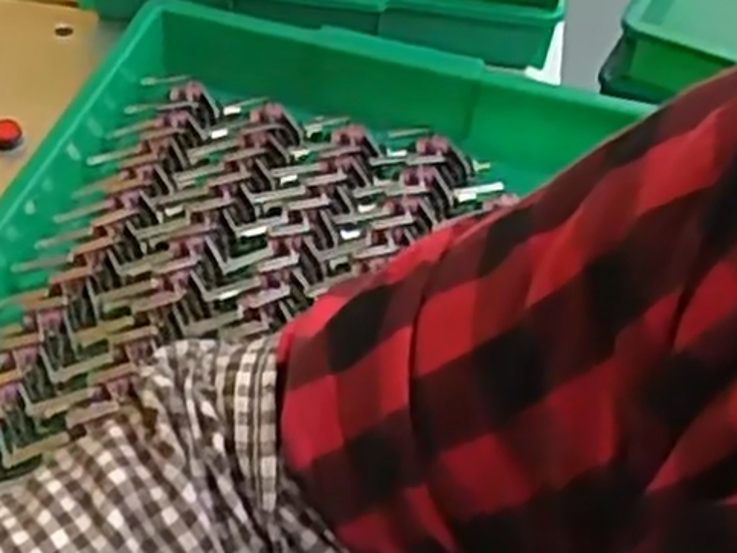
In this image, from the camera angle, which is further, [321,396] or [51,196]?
[51,196]

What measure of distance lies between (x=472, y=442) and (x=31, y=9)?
0.487 m

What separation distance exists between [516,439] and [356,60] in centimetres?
34.6

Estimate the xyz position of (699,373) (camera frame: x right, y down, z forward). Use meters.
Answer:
(0.066, 0.019, 0.244)

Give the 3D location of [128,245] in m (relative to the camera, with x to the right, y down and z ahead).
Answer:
(-0.113, -0.014, 0.529)

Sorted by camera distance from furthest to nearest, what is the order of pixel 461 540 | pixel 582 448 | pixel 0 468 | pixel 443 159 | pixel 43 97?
pixel 43 97 → pixel 443 159 → pixel 0 468 → pixel 461 540 → pixel 582 448

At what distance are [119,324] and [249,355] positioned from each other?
15.7 cm

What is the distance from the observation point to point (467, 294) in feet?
0.991

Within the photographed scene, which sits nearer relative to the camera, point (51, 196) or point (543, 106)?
point (51, 196)

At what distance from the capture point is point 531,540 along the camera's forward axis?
0.311m

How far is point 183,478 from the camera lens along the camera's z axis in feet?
1.082

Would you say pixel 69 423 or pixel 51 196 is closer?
pixel 69 423

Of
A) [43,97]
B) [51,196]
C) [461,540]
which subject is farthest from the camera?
[43,97]

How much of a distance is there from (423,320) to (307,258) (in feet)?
0.752

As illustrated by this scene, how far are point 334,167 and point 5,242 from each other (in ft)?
0.554

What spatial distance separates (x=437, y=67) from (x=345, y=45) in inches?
1.93

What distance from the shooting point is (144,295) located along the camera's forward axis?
0.507 m

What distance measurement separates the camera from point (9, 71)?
2.169 feet

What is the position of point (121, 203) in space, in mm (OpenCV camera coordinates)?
(-120, -35, 542)

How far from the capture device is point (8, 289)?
0.509 meters

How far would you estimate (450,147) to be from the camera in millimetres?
595

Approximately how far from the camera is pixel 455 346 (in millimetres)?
298

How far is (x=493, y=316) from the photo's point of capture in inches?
11.49
